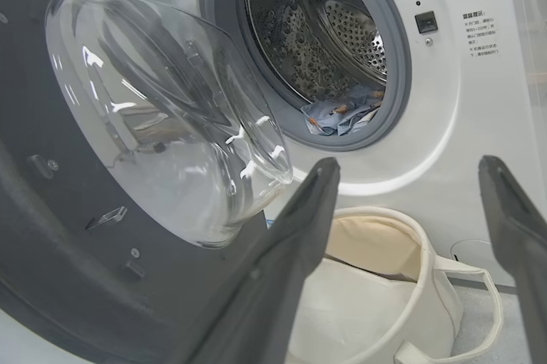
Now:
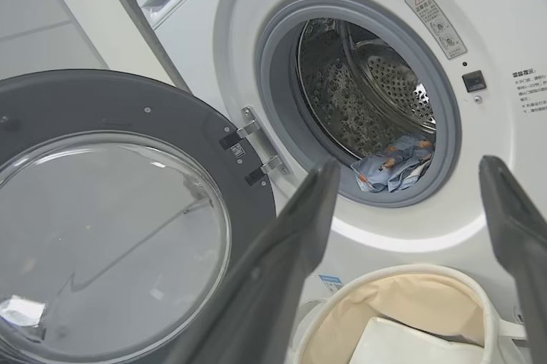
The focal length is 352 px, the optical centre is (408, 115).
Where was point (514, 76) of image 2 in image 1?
[464, 18]
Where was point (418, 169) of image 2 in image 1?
[369, 115]
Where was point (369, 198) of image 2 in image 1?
[317, 140]
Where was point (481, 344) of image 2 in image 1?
[417, 279]
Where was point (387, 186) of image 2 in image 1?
[337, 130]
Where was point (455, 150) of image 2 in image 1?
[404, 94]
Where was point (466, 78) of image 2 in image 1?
[418, 18]
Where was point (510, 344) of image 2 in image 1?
[444, 278]
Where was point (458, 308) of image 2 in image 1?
[399, 247]
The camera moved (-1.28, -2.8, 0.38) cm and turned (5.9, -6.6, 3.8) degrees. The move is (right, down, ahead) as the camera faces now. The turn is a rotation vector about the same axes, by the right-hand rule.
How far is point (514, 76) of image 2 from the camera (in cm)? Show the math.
Same point in image 1: (464, 18)
Lens distortion: small
With the camera's turn undone = (464, 18) rotated by (-5.9, 6.6, -3.8) degrees = (499, 49)
Disparity in y = 49 - 76 = -27 px
Pixels from centre = 49 - 115 = -66 px
Depth = (focal length * move down - pixels from centre * move ahead) / disparity = (352 * (-2.8) - (-66) * 0.38) / (-27) = (-985.6 - (-25.08)) / (-27) = -960.52 / (-27) = 35.6 cm
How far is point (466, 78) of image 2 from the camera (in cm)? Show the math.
Same point in image 1: (418, 18)
Lens distortion: small
With the camera's turn undone = (418, 18) rotated by (-5.9, 6.6, -3.8) degrees = (453, 54)
Disparity in y = 54 - 78 = -24 px
Pixels from centre = 54 - 115 = -61 px
Depth = (focal length * move down - pixels from centre * move ahead) / disparity = (352 * (-2.8) - (-61) * 0.38) / (-24) = (-985.6 - (-23.18)) / (-24) = -962.42 / (-24) = 40.1 cm
